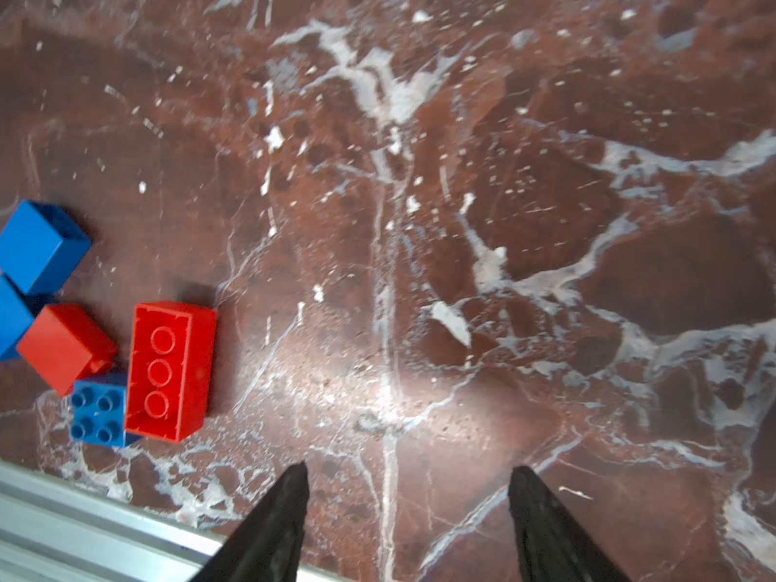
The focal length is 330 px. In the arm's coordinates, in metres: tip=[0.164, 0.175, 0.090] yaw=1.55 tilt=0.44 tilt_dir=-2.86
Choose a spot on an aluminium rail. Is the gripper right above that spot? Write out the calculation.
Aluminium rail: pixel (26, 503)
Spot straight below the gripper: (422, 383)
Gap right in the image ≈ -0.254 m
Gap up in the image ≈ -0.081 m
Image right, in the arm's axes = (cos(yaw), sin(yaw)) = (cos(1.55), sin(1.55)) = (0.021, 1.000)
Image up, in the arm's axes = (-sin(yaw), cos(yaw)) = (-1.000, 0.021)
Move = gap right · image right + gap up · image up = -0.254 · (0.021, 1.000) + (-0.081) · (-1.000, 0.021) = (0.076, -0.256) m
New position = tip + move = (0.164, 0.175) + (0.076, -0.256) = (0.240, -0.081) m
Distance to move = √(0.076² + (-0.256)²) = 0.267 m
Lined up (within 0.02 m)? 0.267 ≥ 0.02, so no
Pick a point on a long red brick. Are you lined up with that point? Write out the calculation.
Long red brick: pixel (172, 370)
Spot straight below the gripper: (422, 383)
Gap right in the image ≈ -0.127 m
Gap up in the image ≈ 0.010 m
Image right, in the arm's axes = (cos(yaw), sin(yaw)) = (cos(1.55), sin(1.55)) = (0.021, 1.000)
Image up, in the arm's axes = (-sin(yaw), cos(yaw)) = (-1.000, 0.021)
Move = gap right · image right + gap up · image up = -0.127 · (0.021, 1.000) + 0.010 · (-1.000, 0.021) = (-0.013, -0.127) m
New position = tip + move = (0.164, 0.175) + (-0.013, -0.127) = (0.151, 0.048) m
Distance to move = √((-0.013)² + (-0.127)²) = 0.128 m
Lined up (within 0.02 m)? 0.128 ≥ 0.02, so no
